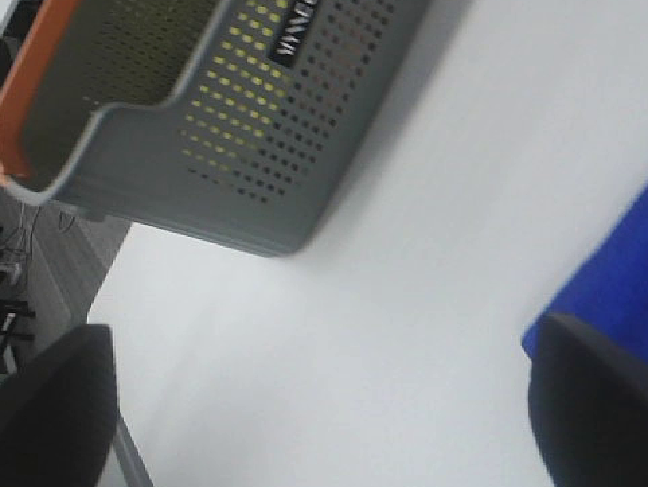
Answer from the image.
[request] Checking: how far is the surface at (x=235, y=322) from my camera right now?
a. 24.8 centimeters
b. 12.8 centimeters
c. 48.2 centimeters
d. 93.6 centimeters
[reply] c. 48.2 centimeters
[request] Where along the depth axis is the surface at (x=98, y=346), counting from the camera?
a. 18.1 centimeters
b. 11.2 centimeters
[reply] b. 11.2 centimeters
[request] Report the depth value at the surface at (x=373, y=377).
a. 23.9 centimeters
b. 60.9 centimeters
c. 38.2 centimeters
[reply] c. 38.2 centimeters
[request] Depth of the surface at (x=221, y=452) from the viewer?
a. 45.4 centimeters
b. 29.1 centimeters
[reply] a. 45.4 centimeters
